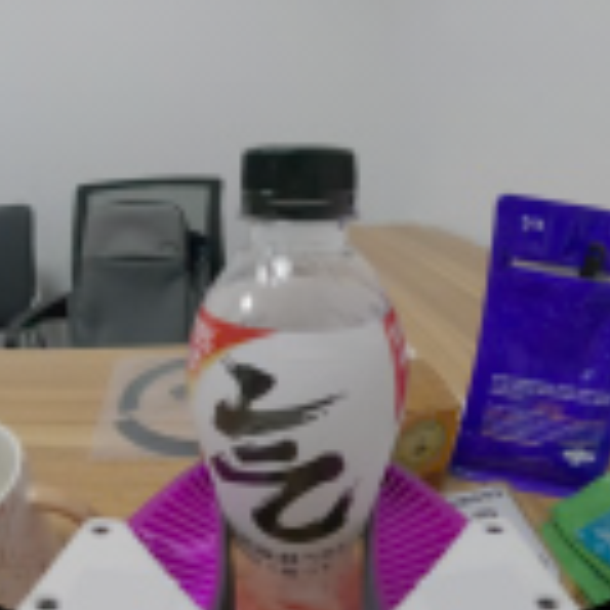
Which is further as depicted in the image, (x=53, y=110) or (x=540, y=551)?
(x=53, y=110)

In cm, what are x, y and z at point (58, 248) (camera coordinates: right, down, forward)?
(-88.2, -19.5, 142.9)

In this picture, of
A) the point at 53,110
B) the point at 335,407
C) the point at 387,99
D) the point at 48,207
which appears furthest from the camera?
the point at 387,99

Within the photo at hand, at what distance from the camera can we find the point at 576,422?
25.4 centimetres

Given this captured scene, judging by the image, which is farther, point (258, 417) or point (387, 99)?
point (387, 99)

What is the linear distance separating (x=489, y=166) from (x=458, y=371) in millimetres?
774

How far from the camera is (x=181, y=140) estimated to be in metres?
1.421

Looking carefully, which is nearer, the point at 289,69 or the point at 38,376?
the point at 38,376

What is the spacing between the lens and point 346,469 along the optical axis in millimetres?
98

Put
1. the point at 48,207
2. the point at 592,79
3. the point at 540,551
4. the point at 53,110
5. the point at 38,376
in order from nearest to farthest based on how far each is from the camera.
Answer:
the point at 540,551 → the point at 38,376 → the point at 592,79 → the point at 53,110 → the point at 48,207

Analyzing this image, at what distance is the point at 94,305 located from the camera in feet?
3.204

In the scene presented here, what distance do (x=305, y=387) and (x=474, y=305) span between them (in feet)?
2.001

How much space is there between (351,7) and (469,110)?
0.714 meters

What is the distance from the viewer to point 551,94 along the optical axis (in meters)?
0.762

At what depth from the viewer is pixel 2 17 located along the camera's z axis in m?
1.083

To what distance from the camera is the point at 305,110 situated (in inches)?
58.45

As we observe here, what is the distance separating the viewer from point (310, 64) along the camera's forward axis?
1433 mm

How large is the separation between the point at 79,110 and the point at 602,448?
5.341ft

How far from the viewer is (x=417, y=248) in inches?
39.62

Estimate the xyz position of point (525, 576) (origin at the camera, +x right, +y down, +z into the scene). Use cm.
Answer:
(4.5, 5.6, 7.0)

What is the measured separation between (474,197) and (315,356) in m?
1.147

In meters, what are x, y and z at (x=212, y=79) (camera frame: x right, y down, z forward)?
(-0.315, -0.769, 1.376)
